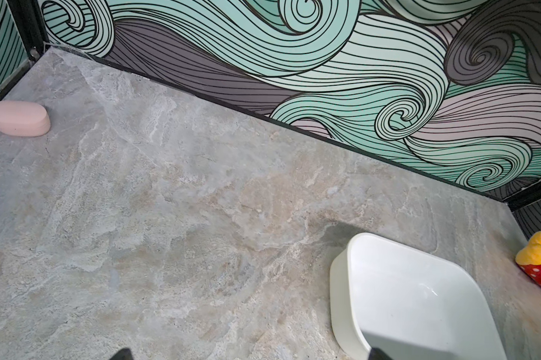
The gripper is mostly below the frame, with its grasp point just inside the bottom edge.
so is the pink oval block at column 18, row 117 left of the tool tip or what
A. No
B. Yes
B. Yes
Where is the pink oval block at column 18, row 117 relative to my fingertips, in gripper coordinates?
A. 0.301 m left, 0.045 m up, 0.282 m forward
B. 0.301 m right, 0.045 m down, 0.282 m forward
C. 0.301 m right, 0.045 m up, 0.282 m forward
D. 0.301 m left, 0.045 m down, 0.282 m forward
A. 0.301 m left, 0.045 m up, 0.282 m forward
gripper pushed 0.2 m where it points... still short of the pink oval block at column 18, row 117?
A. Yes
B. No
A. Yes
